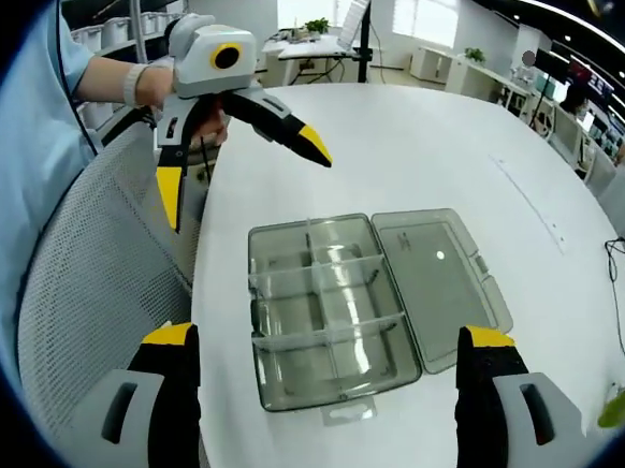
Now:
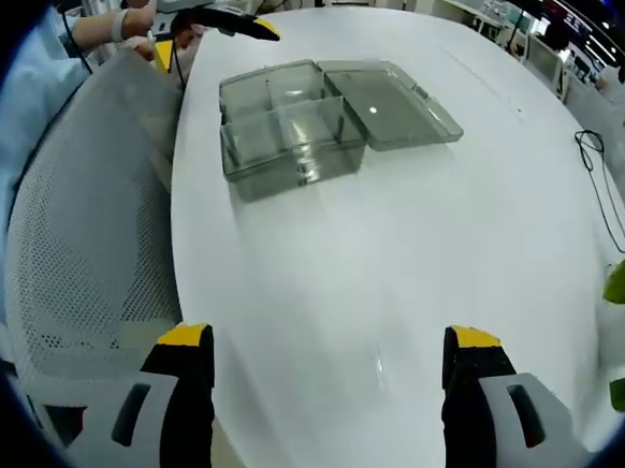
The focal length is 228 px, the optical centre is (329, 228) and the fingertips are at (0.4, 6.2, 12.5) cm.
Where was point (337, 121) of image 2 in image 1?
[387, 321]
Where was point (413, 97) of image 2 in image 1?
[471, 269]
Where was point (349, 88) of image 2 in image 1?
[404, 263]
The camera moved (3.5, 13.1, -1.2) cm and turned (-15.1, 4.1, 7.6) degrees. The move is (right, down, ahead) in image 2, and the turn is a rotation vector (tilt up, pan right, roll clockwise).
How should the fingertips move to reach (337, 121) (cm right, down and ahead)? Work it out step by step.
Same point in image 1: (387, 321)
Lens distortion: too large to triangulate
Depth ≈ 20.4 cm
Right of the camera ≈ 0.8 cm
Down from the camera ≈ -10.3 cm
From the fingertips = (right, down, depth) - fingertips = (0.8, -10.3, 20.4) - (0.4, 6.2, 12.5) = (0.4, -16.5, 7.9) cm
If I closed now, would that point be between the fingertips? no
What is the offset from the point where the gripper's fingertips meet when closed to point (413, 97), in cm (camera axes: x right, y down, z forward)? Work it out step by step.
Same point in image 1: (471, 269)
Lens distortion: too large to triangulate
Depth ≈ 22.8 cm
Right of the camera ≈ 10.2 cm
Down from the camera ≈ -15.8 cm
From the fingertips = (right, down, depth) - fingertips = (10.2, -15.8, 22.8) - (0.4, 6.2, 12.5) = (9.8, -22.0, 10.3) cm
If I closed now, would that point be between the fingertips? no
